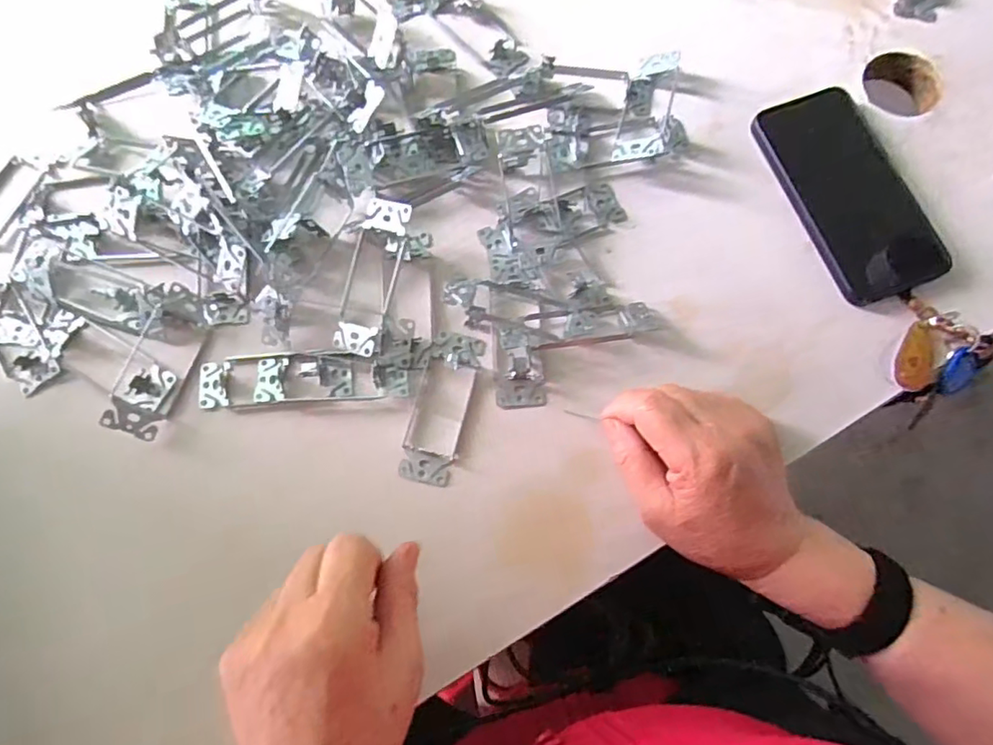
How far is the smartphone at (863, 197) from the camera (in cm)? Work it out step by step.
Edge pixels: (796, 99), (908, 295)
Physical span parallel to the image plane ≈ 16.4 cm
Apparent span = sqrt((908 - 796)^2 + (295 - 99)^2) = 226 px
Focal length ≈ 580 px
Distance = focal length * physical span / apparent span = 580 * 16.4 / 226 = 42.1 cm
